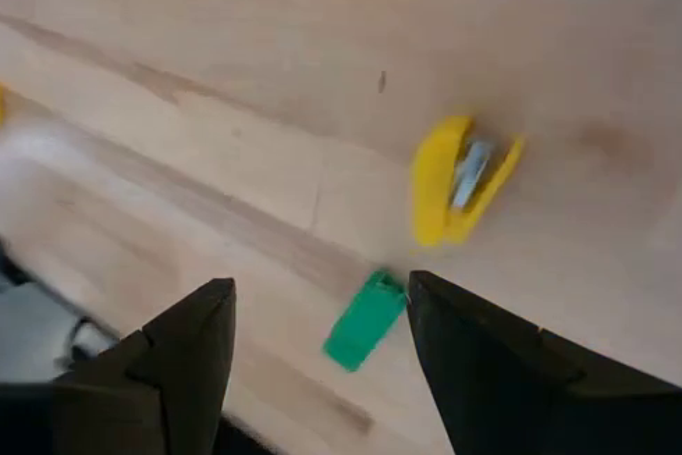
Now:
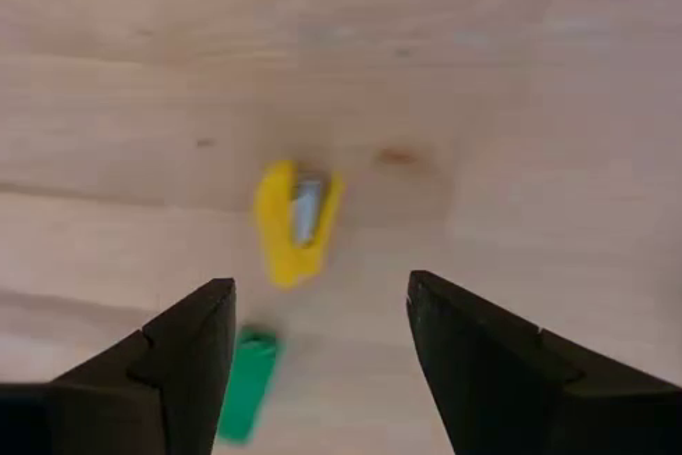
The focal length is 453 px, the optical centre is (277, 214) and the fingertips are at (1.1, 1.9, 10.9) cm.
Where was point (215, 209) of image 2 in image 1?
[379, 153]
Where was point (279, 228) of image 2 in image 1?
[433, 190]
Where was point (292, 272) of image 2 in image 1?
[438, 233]
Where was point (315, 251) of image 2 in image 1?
[468, 219]
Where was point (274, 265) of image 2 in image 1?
[418, 224]
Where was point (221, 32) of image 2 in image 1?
out of view
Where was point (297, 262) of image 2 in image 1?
[445, 225]
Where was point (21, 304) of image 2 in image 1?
[203, 192]
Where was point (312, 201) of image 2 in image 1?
[477, 169]
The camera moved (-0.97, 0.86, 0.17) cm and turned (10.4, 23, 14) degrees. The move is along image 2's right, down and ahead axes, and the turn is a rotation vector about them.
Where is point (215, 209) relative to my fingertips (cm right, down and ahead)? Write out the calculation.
Match in image 1: (379, 153)
Lens distortion: small
Without the rotation = (379, 153) rotated by (-10.4, -23, -14) degrees = (188, 236)
Shift in x = 188 - 215 = -27 px
Pixels from centre = 188 - 277 = -89 px
Depth = (focal length * move right - pixels from centre * move ahead) / shift = (453 * (-0.97) - (-89) * 0.17) / (-27) = (-439.41 - (-15.13)) / (-27) = -424.28 / (-27) = 15.7 cm
Right of the camera = (x - centre x) * depth / focal length = (215 - 277) * 15.7 / 453 = -2.1 cm
Down from the camera = (y - centre y) * depth / focal length = (209 - 214) * 15.7 / 453 = -0.2 cm
Offset = (right, down, depth) - fingertips = (-2.1, -0.2, 15.7) - (1.1, 1.9, 10.9) = (-3.2, -2.1, 4.8) cm
If I closed now, would that point be between the fingertips? no
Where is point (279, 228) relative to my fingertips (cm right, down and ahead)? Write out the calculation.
Match in image 1: (433, 190)
Lens distortion: small
Without the rotation = (433, 190) rotated by (-10.4, -23, -14) degrees = (247, 258)
Shift in x = 247 - 279 = -32 px
Pixels from centre = 247 - 277 = -30 px
Depth = (focal length * move right - pixels from centre * move ahead) / shift = (453 * (-0.97) - (-30) * 0.17) / (-32) = (-439.41 - (-5.1)) / (-32) = -434.31 / (-32) = 13.6 cm
Right of the camera = (x - centre x) * depth / focal length = (279 - 277) * 13.6 / 453 = 0.1 cm
Down from the camera = (y - centre y) * depth / focal length = (228 - 214) * 13.6 / 453 = 0.4 cm
Offset = (right, down, depth) - fingertips = (0.1, 0.4, 13.6) - (1.1, 1.9, 10.9) = (-1.0, -1.5, 2.7) cm
If I closed now, would that point be between the fingertips? no
